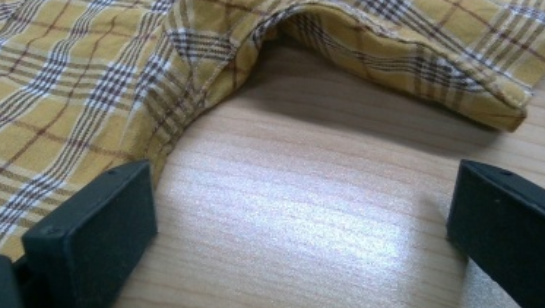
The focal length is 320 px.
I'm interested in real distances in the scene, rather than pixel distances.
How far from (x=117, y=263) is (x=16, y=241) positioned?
0.168 ft

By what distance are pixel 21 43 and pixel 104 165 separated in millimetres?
75

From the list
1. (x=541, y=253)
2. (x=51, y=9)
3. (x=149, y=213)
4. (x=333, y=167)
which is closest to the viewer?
(x=541, y=253)

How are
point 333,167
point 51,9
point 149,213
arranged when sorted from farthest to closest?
point 51,9 → point 333,167 → point 149,213

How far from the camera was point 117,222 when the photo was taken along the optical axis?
6.9 centimetres

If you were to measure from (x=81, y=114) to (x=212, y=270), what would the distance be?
0.246 feet

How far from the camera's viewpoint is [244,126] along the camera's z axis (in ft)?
0.390

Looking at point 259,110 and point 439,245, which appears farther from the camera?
point 259,110

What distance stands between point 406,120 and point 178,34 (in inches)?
3.46

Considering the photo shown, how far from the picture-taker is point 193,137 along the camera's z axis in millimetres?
117

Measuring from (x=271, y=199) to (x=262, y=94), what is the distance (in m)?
0.043

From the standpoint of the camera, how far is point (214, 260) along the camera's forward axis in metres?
0.098

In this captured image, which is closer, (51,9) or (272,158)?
(272,158)

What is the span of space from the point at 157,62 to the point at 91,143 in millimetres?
38

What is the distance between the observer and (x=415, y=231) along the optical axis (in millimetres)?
102

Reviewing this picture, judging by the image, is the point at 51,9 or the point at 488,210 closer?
the point at 488,210

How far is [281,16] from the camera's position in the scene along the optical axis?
0.099 metres

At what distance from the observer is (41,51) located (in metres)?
0.130

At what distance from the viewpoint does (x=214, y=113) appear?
0.121 m

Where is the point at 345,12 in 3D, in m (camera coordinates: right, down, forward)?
(0.023, -0.045, 0.101)

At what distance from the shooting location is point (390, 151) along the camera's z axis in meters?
0.114

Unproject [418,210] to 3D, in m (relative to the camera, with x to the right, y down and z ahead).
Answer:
(0.048, 0.019, 0.105)

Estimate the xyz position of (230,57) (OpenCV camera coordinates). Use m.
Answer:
(-0.015, -0.034, 0.113)
